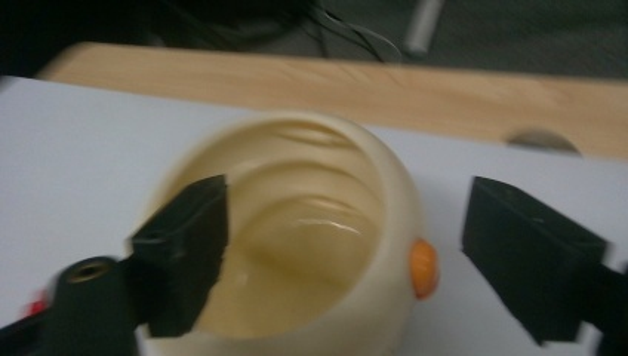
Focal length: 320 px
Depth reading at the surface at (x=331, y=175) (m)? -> 0.140 m
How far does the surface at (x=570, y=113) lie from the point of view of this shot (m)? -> 0.248 m
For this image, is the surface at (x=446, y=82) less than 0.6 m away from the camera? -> yes
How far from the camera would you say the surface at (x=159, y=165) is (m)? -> 0.258 m
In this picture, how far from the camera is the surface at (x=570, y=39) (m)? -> 1.187 m
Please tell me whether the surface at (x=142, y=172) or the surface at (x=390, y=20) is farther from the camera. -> the surface at (x=390, y=20)
